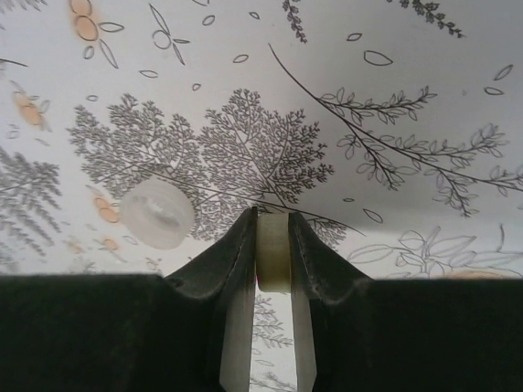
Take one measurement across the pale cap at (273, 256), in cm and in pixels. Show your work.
True size ≈ 3.0 cm
Endpoints: (273, 214), (273, 291)
Size in pixels = 291 - 214 = 77 px
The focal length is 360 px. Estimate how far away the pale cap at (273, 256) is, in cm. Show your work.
Distance = focal length × true size / size in pixels = 360 × 3.0 / 77 = 14.0 cm
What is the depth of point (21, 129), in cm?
17.2
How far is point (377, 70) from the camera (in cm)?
10.8
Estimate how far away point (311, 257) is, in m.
0.094
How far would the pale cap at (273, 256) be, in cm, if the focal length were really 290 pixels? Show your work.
Distance = focal length × true size / size in pixels = 290 × 3.0 / 77 = 11.3 cm
